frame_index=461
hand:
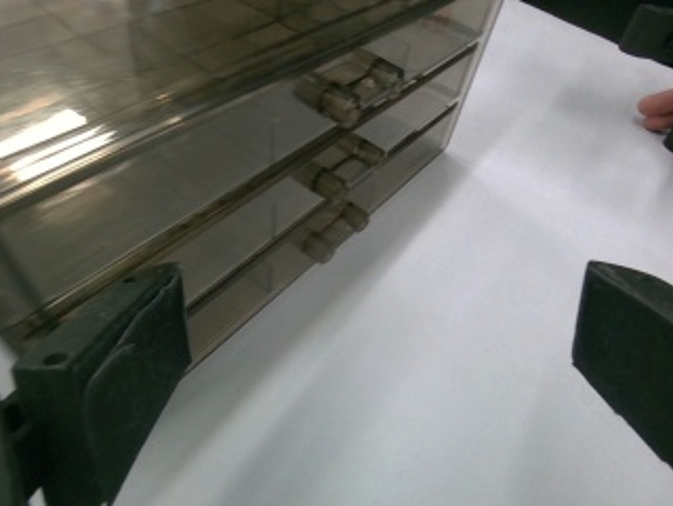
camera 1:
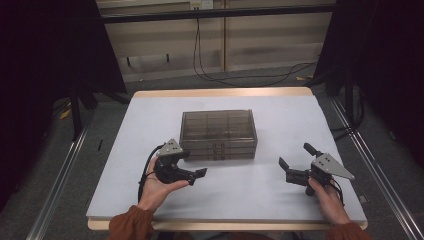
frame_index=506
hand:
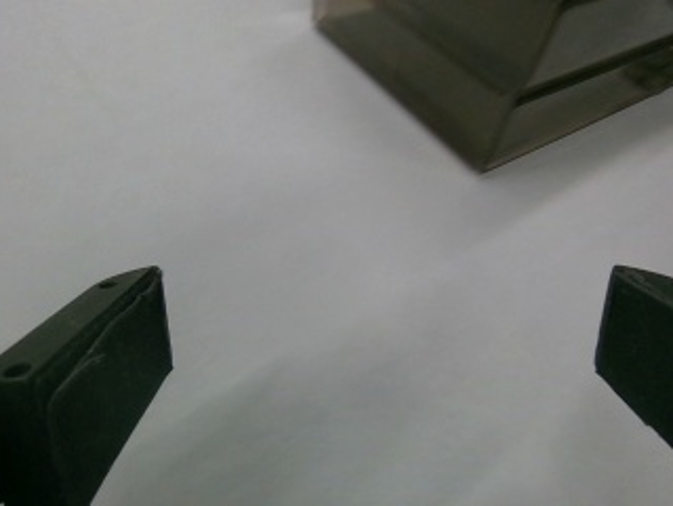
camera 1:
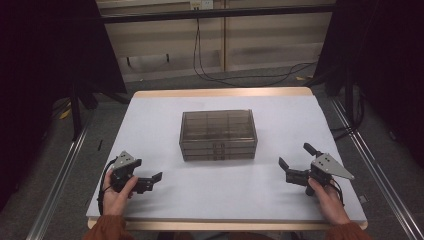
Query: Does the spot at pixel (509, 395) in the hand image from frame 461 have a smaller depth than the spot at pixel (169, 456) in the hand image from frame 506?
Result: no
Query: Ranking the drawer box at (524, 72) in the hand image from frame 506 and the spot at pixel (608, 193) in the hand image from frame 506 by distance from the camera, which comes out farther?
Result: spot at pixel (608, 193) in the hand image from frame 506
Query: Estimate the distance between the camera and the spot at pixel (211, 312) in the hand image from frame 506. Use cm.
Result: 13.8
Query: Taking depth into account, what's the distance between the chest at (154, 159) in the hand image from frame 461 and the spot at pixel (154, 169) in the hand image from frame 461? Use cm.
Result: 0.5
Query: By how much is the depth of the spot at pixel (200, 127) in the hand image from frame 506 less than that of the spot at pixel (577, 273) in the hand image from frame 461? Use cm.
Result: 4.3
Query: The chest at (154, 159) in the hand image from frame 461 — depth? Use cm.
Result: 9.5
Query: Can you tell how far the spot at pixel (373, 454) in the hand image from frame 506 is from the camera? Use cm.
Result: 11.9
